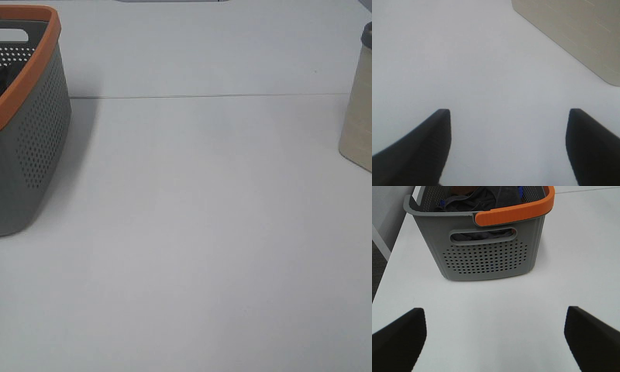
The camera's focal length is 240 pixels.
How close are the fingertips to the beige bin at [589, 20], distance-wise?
284 millimetres
